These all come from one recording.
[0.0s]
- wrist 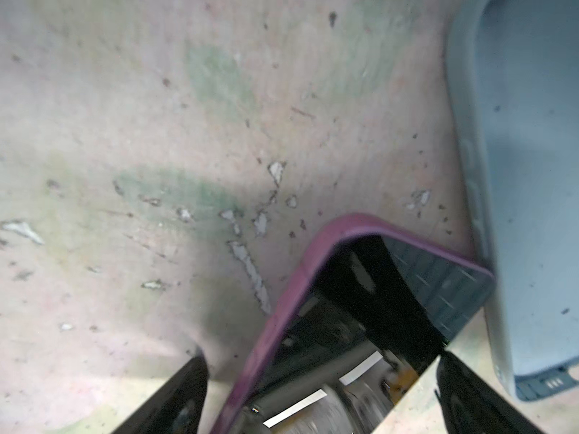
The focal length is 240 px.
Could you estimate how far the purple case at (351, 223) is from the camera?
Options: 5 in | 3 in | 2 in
3 in
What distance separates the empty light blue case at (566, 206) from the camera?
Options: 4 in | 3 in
3 in
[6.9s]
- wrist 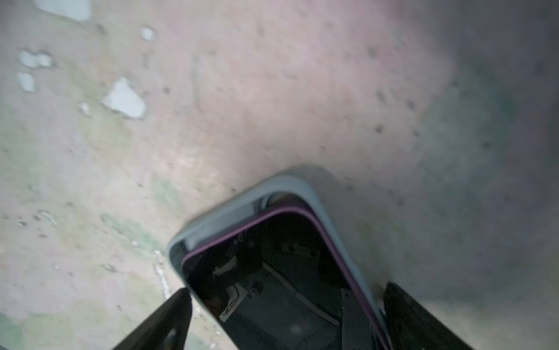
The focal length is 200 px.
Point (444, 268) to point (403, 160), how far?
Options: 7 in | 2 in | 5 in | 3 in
2 in
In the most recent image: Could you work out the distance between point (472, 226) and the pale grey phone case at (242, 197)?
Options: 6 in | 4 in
4 in
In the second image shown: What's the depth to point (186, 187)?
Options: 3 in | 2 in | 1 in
3 in
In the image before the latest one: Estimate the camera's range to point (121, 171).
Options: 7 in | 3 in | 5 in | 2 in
3 in
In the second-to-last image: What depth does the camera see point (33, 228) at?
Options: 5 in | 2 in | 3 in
3 in
